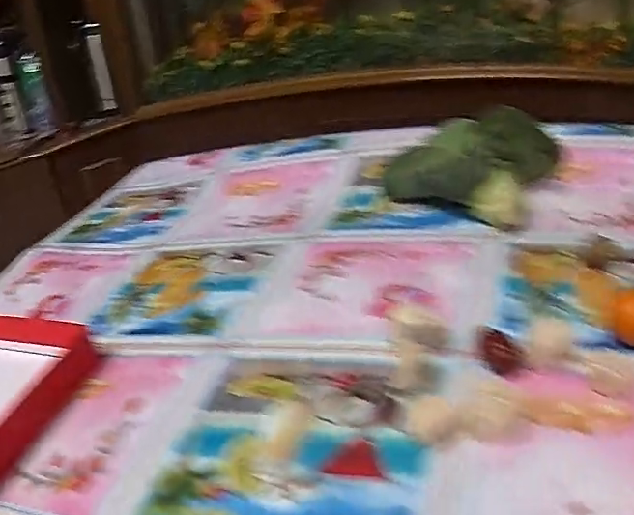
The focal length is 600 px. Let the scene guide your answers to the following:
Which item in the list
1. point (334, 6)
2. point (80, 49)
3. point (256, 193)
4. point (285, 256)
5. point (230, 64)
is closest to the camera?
point (285, 256)

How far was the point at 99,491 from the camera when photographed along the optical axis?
260 millimetres

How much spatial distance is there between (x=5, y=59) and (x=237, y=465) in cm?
188.0

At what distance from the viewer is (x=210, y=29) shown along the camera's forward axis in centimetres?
143.8

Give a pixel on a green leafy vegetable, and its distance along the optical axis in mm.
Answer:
(475, 159), 434 mm

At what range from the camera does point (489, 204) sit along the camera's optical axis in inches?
16.83

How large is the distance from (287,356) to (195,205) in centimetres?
30.8

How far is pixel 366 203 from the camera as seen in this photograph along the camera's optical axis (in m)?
0.519

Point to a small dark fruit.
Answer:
(500, 352)

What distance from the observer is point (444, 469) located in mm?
234

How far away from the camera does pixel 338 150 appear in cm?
60.0

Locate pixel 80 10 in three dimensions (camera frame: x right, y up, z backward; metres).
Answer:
(-0.681, 0.765, -1.556)

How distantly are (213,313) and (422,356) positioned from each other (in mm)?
153

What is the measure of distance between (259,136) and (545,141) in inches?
41.43

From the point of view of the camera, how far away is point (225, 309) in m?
0.395

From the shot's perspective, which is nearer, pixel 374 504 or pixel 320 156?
pixel 374 504

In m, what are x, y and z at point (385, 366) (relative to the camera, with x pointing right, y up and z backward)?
(0.035, -0.057, -0.305)

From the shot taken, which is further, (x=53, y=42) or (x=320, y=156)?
(x=53, y=42)

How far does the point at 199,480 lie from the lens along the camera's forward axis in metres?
0.255
